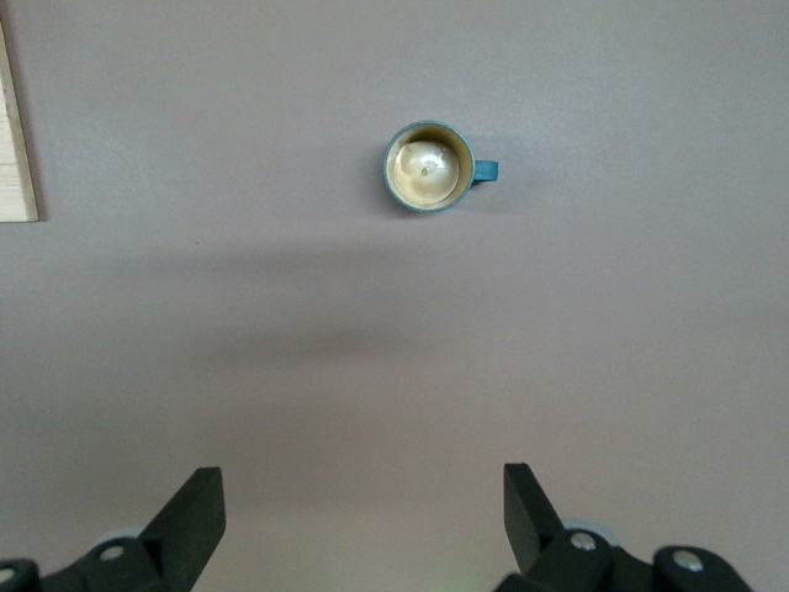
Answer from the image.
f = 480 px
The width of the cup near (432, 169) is nine centimetres.
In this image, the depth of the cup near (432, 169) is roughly fifty-one centimetres.
